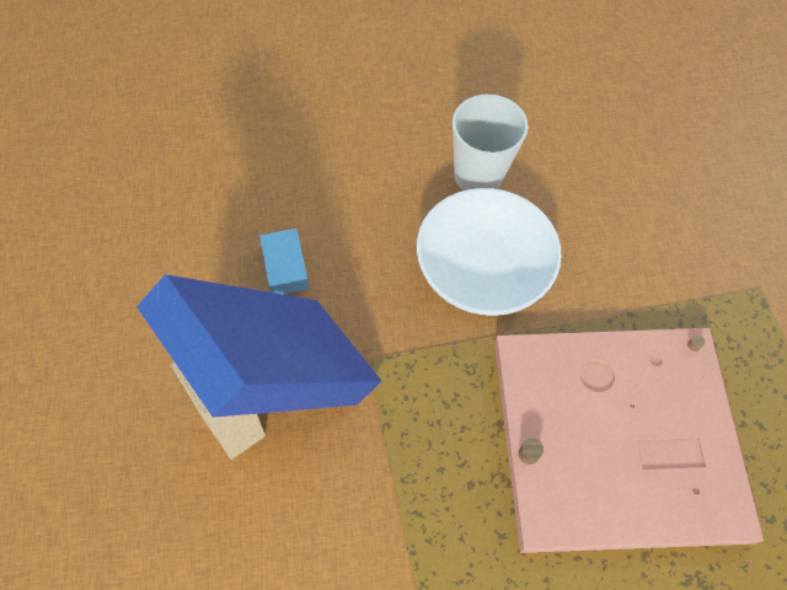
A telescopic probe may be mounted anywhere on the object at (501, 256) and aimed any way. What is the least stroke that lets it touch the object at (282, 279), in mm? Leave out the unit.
120
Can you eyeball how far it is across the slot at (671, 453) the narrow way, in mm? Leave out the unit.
30
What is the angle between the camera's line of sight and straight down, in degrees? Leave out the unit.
26
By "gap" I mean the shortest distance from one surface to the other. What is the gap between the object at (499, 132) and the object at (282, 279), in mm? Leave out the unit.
193
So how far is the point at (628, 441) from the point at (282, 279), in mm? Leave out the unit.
385
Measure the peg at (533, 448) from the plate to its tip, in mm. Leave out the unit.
22
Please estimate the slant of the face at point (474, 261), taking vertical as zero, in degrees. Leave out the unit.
90
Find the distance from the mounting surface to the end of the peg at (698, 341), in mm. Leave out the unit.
11
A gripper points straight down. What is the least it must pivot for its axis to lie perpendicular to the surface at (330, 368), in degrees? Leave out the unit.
58
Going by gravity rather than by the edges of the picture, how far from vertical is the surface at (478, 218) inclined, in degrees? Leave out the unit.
51
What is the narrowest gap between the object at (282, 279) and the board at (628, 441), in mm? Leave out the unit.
207
